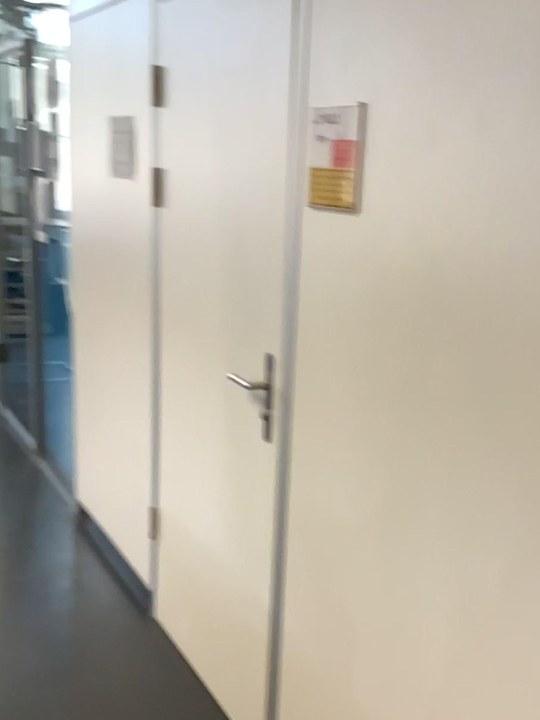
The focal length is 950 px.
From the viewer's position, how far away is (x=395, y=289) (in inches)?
73.8

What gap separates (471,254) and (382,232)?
309 mm

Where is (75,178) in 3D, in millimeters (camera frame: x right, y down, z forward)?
(-744, -692, 3735)

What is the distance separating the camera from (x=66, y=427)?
4135 mm

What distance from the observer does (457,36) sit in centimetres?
165

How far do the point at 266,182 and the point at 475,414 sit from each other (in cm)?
107

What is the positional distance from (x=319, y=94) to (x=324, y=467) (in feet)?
2.72

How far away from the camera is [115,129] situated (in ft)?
12.4

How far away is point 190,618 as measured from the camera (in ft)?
9.88

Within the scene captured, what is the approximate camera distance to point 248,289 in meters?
2.50

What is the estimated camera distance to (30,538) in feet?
13.1

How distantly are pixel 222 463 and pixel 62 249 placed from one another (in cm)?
152

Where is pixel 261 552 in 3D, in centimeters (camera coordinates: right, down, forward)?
(-2, 51, 248)

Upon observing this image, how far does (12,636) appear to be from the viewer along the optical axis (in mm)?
3173

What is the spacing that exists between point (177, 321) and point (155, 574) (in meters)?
0.96

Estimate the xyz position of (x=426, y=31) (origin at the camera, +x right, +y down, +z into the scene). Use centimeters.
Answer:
(28, -59, 174)

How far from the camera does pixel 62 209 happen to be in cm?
380

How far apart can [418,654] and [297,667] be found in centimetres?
59
